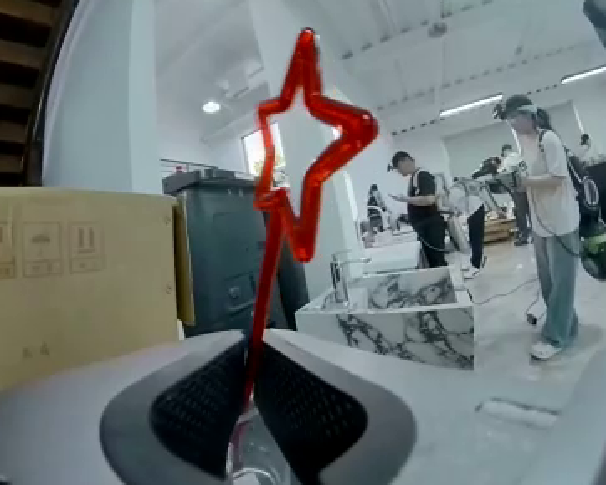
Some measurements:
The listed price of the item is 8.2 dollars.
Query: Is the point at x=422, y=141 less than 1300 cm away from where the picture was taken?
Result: Yes
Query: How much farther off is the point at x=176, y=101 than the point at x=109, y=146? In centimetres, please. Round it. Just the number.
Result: 456
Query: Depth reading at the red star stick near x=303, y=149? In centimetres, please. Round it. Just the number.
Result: 124
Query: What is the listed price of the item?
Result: The listed price is 8.2 dollars.
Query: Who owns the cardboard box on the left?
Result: The photo can't tell me that.
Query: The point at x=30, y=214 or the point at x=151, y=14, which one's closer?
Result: point at x=30, y=214
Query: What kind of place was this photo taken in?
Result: It was taken indoors in a large room with white walls, where several people are standing.
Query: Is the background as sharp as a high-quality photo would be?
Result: No, the background looks somewhat soft and lacks fine detail.
